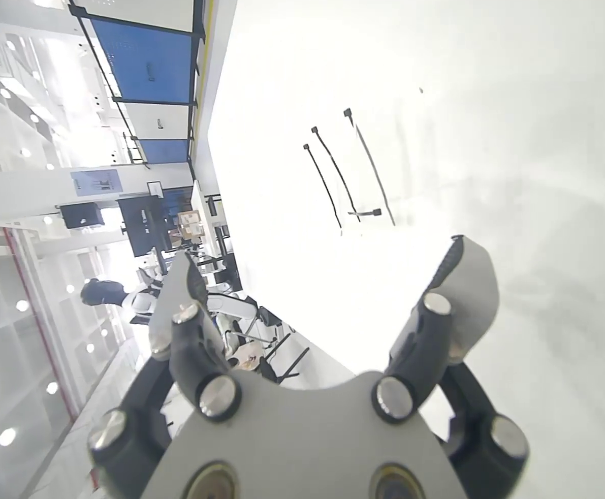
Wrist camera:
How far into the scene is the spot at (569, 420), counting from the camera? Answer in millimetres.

127

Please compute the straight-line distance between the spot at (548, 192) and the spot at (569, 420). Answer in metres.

0.135

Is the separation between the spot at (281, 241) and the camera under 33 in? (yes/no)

yes

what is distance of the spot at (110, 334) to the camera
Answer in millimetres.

5522

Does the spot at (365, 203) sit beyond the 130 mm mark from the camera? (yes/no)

yes

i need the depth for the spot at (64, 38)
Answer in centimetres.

385.9

